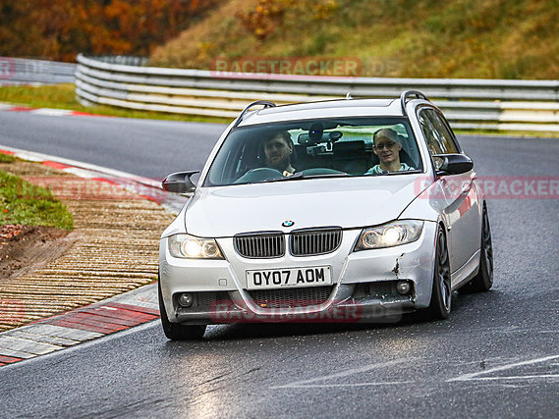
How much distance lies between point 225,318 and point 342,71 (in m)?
55.2

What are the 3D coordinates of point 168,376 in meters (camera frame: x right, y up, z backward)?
(-0.67, -1.01, -14.86)

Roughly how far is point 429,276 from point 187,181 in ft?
10.3

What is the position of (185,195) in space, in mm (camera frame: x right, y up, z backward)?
(-1213, 177, -31641)

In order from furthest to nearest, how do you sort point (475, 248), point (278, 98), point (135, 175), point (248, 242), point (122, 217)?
point (278, 98) → point (135, 175) → point (122, 217) → point (475, 248) → point (248, 242)

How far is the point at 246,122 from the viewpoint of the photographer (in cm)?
1982

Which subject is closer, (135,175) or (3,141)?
(135,175)

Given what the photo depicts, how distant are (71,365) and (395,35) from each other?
2365 inches

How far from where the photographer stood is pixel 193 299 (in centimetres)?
1655

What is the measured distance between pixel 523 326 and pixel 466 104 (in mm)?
34679

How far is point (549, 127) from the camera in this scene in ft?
160

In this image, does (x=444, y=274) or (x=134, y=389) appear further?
(x=444, y=274)

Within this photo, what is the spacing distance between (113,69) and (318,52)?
679 inches

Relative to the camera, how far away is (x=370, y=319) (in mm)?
16899

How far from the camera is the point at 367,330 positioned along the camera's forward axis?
16.8 meters

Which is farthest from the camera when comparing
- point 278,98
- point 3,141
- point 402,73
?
point 402,73

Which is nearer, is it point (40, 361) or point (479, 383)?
point (479, 383)

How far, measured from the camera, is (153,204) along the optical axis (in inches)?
1187

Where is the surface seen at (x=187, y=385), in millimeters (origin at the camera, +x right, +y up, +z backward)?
(-536, -1020, -14264)

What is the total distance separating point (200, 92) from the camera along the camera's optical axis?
58028 millimetres

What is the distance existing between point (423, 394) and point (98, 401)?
197 cm

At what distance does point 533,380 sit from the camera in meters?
13.3

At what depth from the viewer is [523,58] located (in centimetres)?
6300
